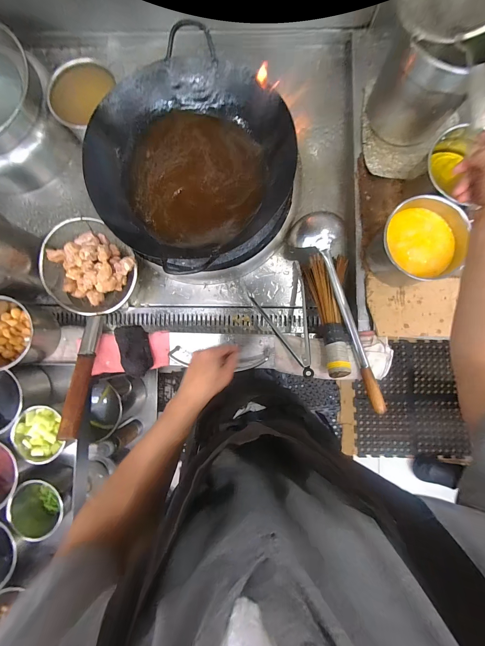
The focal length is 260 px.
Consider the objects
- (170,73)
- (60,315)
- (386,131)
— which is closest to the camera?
(170,73)

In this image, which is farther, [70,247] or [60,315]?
[60,315]

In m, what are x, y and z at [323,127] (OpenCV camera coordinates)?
(0.220, -0.532, 0.720)

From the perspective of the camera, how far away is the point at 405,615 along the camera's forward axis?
14.0cm

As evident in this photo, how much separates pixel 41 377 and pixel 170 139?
64.7 cm

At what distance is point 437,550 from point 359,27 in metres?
1.064

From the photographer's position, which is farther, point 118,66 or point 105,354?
point 118,66

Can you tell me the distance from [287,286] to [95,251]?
1.587ft

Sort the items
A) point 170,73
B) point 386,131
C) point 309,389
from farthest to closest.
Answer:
point 309,389, point 386,131, point 170,73

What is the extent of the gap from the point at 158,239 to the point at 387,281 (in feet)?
1.775

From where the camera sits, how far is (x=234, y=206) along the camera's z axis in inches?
23.12

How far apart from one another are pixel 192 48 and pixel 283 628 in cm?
84.4

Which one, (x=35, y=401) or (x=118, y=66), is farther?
(x=118, y=66)

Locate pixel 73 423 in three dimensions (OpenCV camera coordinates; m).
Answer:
(-0.338, 0.201, 0.529)

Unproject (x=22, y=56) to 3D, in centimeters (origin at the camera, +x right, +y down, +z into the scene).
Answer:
(-51.1, -62.1, 61.5)

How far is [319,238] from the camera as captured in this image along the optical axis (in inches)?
24.96

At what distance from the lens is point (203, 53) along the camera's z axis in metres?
0.551

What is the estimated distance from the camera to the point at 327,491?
23.9cm

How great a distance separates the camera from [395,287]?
0.638m

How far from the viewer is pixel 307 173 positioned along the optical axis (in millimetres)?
718

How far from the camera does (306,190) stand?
72.1cm

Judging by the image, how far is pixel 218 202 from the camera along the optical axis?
588 millimetres

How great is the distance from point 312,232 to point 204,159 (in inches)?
11.74
